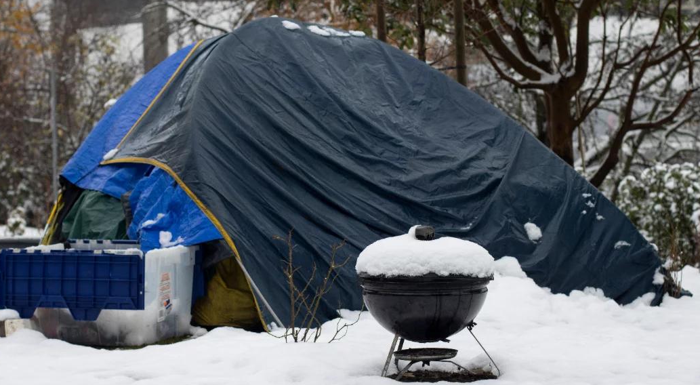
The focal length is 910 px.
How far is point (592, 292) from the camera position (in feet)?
23.6

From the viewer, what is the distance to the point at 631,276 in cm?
731

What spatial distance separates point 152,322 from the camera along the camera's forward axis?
5696 millimetres

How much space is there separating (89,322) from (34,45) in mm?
16065

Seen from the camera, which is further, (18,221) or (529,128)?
(529,128)

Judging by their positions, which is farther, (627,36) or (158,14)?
(158,14)

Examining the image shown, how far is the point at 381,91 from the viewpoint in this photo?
7654 mm

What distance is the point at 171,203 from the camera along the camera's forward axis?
637 cm

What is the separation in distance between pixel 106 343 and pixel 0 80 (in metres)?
15.4

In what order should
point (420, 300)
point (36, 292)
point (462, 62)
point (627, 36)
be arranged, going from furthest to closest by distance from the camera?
1. point (627, 36)
2. point (462, 62)
3. point (36, 292)
4. point (420, 300)

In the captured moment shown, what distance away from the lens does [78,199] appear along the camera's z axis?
7.32 metres

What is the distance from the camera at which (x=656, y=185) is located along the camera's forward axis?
10619mm

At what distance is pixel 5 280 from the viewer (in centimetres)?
566

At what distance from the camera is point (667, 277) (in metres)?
7.38

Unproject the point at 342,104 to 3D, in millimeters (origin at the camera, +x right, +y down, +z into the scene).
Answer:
(-60, -712, 7316)

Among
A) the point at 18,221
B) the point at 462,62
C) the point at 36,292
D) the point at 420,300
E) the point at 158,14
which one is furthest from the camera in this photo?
the point at 158,14

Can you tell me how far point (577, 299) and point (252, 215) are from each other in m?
2.57

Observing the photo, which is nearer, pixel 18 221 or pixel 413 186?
pixel 413 186

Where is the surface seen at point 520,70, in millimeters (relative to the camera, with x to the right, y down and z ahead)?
(2160, -1540, 11544)

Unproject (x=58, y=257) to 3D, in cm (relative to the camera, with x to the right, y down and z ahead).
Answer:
(-180, 40, 560)

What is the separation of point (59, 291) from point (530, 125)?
13136mm

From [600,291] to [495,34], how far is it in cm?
494

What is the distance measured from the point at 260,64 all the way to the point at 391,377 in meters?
3.40
